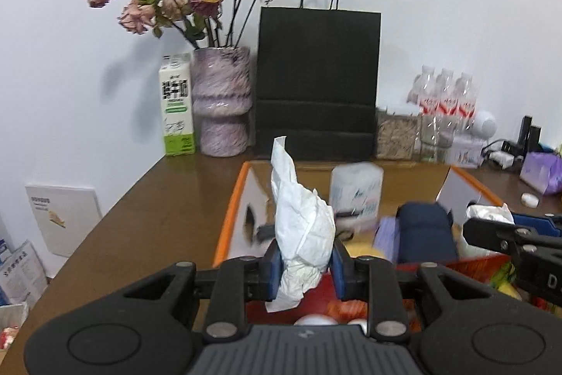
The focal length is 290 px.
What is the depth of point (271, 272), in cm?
10.4
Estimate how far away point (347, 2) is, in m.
0.61
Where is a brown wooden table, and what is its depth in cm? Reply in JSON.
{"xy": [154, 217], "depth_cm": 39.4}
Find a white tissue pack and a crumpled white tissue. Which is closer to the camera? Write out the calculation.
White tissue pack: at (355, 196), depth ≈ 35.2 cm
Crumpled white tissue: at (300, 225), depth ≈ 13.8 cm
Depths: 13.8 < 35.2
Answer: crumpled white tissue
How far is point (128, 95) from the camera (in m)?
0.67
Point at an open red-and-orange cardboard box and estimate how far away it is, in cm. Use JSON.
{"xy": [232, 217], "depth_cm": 27.6}
